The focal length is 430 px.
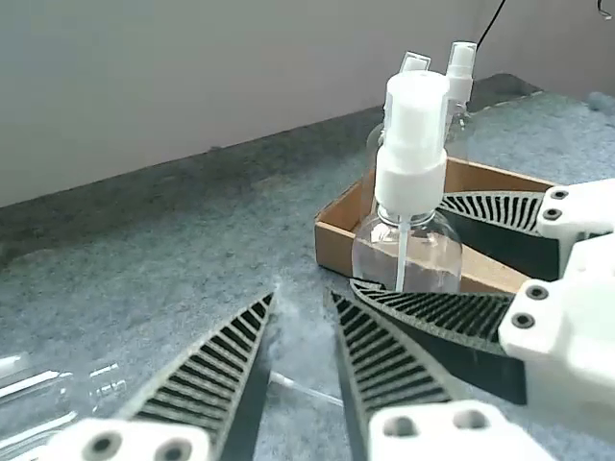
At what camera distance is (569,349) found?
0.100 metres

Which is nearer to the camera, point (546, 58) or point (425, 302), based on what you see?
point (425, 302)

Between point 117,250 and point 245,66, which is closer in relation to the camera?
point 117,250

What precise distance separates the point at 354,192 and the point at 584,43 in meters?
0.703

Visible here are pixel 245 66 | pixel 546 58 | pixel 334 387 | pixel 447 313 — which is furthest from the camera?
pixel 546 58

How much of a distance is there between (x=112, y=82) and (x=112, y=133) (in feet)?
0.169

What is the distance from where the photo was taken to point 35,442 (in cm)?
23.3

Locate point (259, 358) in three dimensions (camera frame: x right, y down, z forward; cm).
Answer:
(-1.2, 3.2, 10.6)

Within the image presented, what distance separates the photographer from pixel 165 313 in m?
0.306

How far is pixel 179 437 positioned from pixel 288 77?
486 millimetres

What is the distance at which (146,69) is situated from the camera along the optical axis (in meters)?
0.424

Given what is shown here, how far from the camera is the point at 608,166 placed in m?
0.454

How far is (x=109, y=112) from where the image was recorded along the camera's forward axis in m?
0.427

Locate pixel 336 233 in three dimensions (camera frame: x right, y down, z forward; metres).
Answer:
(0.021, 0.003, 0.309)

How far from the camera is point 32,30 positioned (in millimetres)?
360

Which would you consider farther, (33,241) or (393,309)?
(33,241)

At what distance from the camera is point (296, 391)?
254 millimetres

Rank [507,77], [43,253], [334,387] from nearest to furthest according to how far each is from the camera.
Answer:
[334,387] → [43,253] → [507,77]

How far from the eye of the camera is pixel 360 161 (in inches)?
18.71

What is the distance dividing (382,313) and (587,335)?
57mm

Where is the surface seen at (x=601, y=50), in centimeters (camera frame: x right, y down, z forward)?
(56.4, -34.3, 82.8)

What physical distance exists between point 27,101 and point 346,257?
12.42 inches

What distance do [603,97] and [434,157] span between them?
586mm
